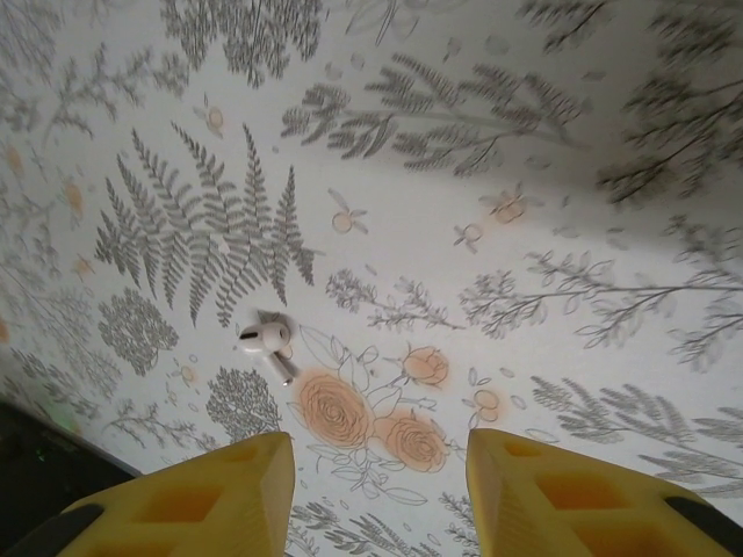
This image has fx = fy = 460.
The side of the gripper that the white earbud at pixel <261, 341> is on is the left.
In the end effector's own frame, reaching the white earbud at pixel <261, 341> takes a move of 0.051 m to the left, 0.039 m down and 0.102 m forward.
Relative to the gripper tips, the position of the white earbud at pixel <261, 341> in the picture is higher.
